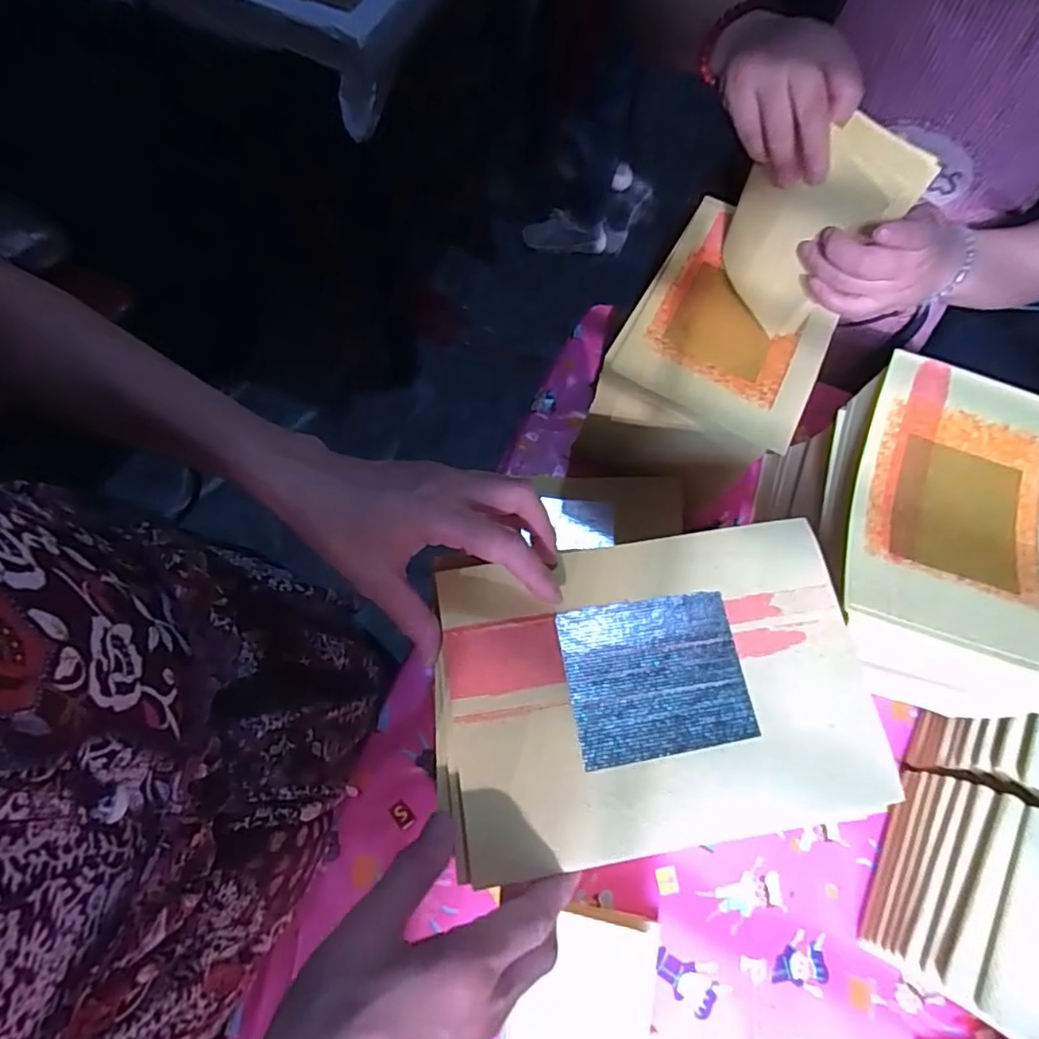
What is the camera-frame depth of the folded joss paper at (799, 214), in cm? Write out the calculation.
Edges: (922, 149), (758, 326)
True span across the line of sight ≈ 18.6 cm
Apparent span = √((922 - 758)² + (326 - 149)²) = 241 px
Focal length ≈ 620 px
Depth = focal length × true span / apparent span = 620 × 18.6 / 241 = 47.9 cm
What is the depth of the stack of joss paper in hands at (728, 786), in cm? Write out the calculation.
Edges: (437, 780), (873, 697)
True span across the line of sight ≈ 24.2 cm
Apparent span = √((873 - 437)² + (780 - 697)²) = 444 px
Depth = focal length × true span / apparent span = 620 × 24.2 / 444 = 33.8 cm
